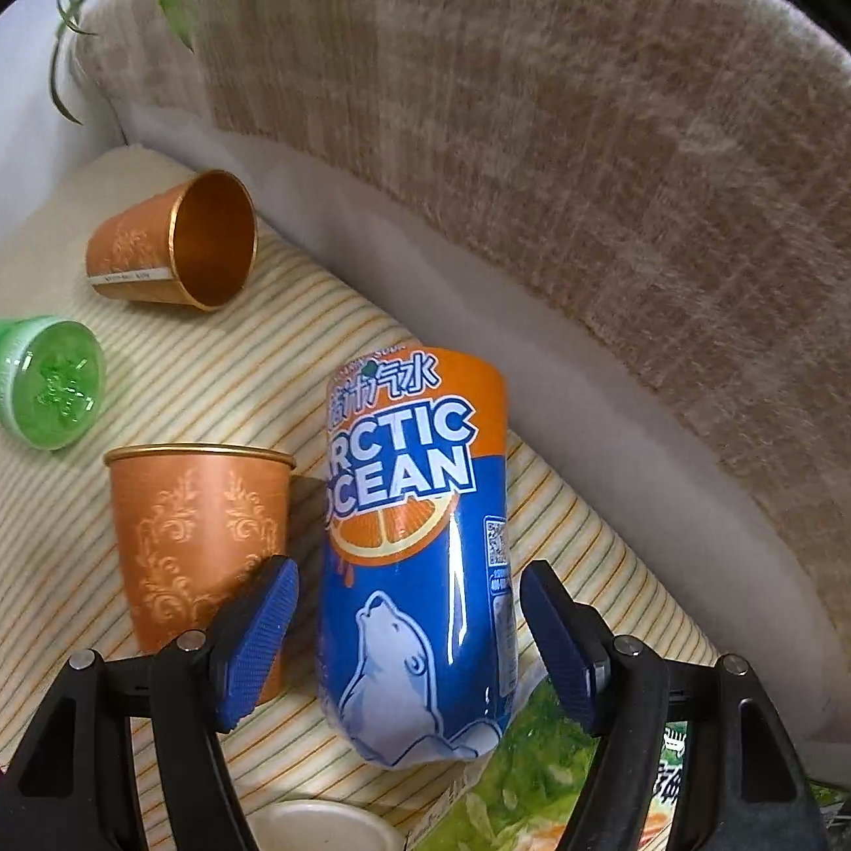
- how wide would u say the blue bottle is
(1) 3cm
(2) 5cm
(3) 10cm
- 2
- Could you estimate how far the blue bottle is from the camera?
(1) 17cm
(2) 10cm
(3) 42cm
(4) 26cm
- 2
